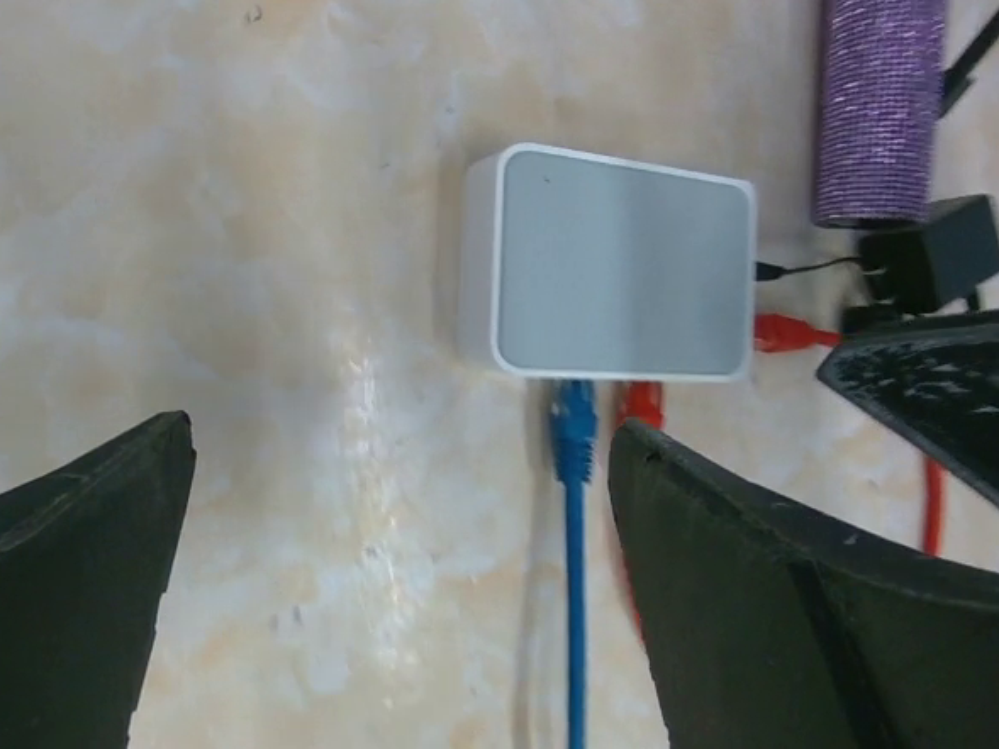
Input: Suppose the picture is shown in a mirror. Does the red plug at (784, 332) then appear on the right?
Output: no
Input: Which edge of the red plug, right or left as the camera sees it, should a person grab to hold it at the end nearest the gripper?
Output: left
